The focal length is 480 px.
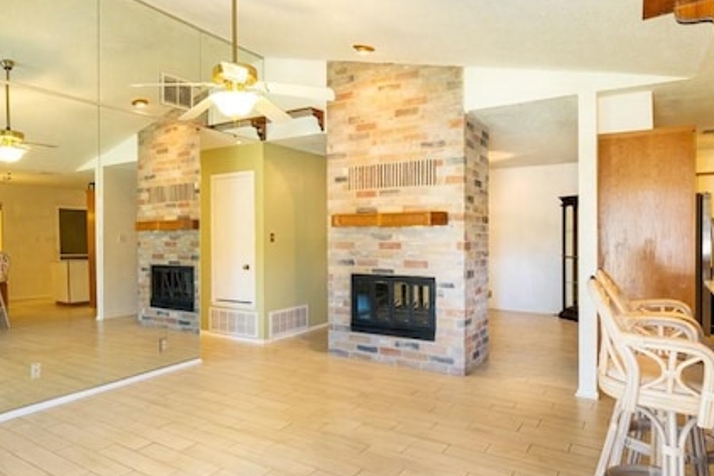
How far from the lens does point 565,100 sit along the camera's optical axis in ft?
14.0

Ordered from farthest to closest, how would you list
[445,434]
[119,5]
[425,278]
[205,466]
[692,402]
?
1. [425,278]
2. [119,5]
3. [445,434]
4. [205,466]
5. [692,402]

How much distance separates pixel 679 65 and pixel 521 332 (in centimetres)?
397

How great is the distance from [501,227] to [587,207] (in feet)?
15.5

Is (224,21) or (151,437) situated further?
(224,21)

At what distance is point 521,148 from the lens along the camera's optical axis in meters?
6.55

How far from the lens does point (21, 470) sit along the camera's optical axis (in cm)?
245

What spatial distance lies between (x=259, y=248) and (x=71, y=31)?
2.96 metres

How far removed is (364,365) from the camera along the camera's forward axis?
486cm

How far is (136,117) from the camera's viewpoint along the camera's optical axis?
4.19 meters

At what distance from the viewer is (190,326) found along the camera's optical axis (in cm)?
478

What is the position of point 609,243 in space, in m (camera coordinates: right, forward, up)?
(2.01, 4.21, -0.04)

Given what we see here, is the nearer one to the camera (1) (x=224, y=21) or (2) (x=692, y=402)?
(2) (x=692, y=402)

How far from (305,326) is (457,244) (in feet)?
8.77

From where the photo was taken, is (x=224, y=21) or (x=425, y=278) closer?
(x=224, y=21)

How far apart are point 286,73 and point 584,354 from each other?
4029mm

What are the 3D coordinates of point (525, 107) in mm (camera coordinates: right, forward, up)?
(1446, 4470, 1151)

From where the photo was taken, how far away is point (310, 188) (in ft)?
21.5

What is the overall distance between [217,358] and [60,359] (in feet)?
5.34

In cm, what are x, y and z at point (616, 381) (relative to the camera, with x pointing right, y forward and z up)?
(102, 208, -58)

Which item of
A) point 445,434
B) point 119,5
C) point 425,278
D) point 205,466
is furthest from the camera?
point 425,278

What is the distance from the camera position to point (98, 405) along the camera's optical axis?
3.47 meters

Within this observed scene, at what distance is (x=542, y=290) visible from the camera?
8378mm
